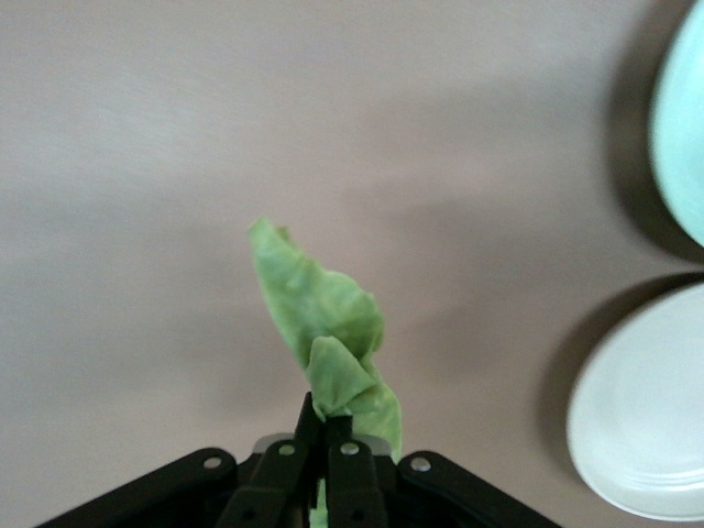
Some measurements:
- sensor-to-lettuce at (328, 342) distance: 14.8 centimeters
- the spot at pixel (597, 338) depth (from camera): 29.7 centimeters
- more remote of the spot at pixel (452, 499) and the spot at pixel (232, 107): The spot at pixel (232, 107)
- the spot at pixel (128, 196) depth value: 26.1 centimeters
